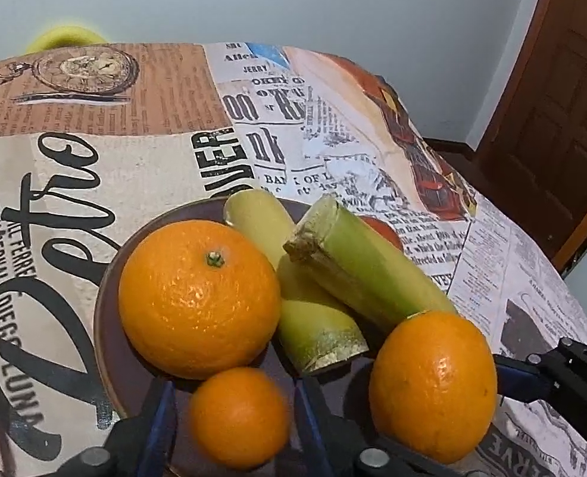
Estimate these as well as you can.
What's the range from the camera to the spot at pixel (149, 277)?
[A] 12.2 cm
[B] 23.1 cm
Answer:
A
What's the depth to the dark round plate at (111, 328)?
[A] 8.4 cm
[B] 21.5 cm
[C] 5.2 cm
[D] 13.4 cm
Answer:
D
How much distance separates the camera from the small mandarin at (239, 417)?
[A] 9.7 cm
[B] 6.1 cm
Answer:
A
